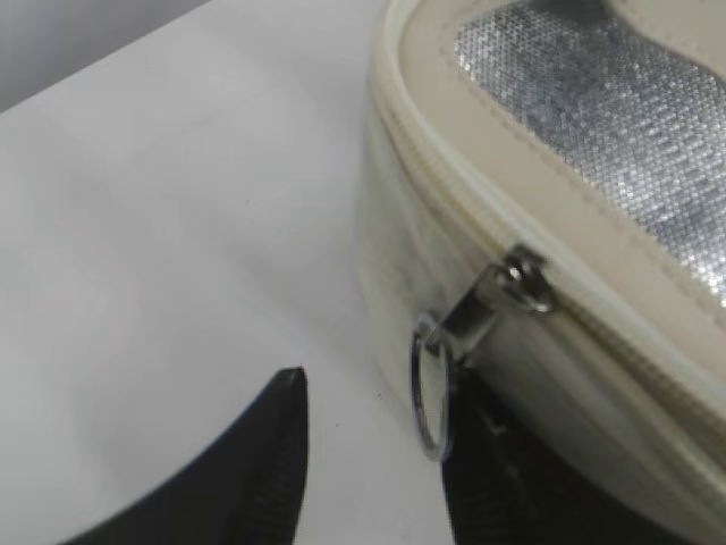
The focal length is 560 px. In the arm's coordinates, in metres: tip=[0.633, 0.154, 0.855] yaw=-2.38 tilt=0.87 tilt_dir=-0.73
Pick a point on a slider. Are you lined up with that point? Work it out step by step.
Slider: pixel (524, 282)
Spot straight below the gripper: (395, 468)
Error right in the picture: about 0.027 m
Error up in the picture: about 0.008 m
Picture right, in the arm's axes = (cos(yaw), sin(yaw)) = (cos(-2.38), sin(-2.38)) = (-0.724, -0.690)
Picture up, in the arm's axes = (-sin(yaw), cos(yaw)) = (0.690, -0.724)
Move = error right * picture right + error up * picture up = 0.027 * (-0.724, -0.690) + 0.008 * (0.690, -0.724) = (-0.014, -0.024) m
Goal = tip + move = (0.633, 0.154) + (-0.014, -0.024) = (0.619, 0.130) m
Distance to move = sqrt((-0.014)^2 + (-0.024)^2) = 0.028 m
Lined up (within 0.02 m)? 0.028 >= 0.02, so no
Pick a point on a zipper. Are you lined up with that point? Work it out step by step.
Zipper: pixel (454, 189)
Spot straight below the gripper: (395, 468)
Error right in the picture: about 0.017 m
Error up in the picture: about 0.025 m
Picture right, in the arm's axes = (cos(yaw), sin(yaw)) = (cos(-2.38), sin(-2.38)) = (-0.724, -0.690)
Picture up, in the arm's axes = (-sin(yaw), cos(yaw)) = (0.690, -0.724)
Move = error right * picture right + error up * picture up = 0.017 * (-0.724, -0.690) + 0.025 * (0.690, -0.724) = (0.005, -0.030) m
Goal = tip + move = (0.633, 0.154) + (0.005, -0.030) = (0.638, 0.124) m
Distance to move = sqrt(0.005^2 + (-0.030)^2) = 0.030 m
Lined up (within 0.02 m)? 0.030 >= 0.02, so no
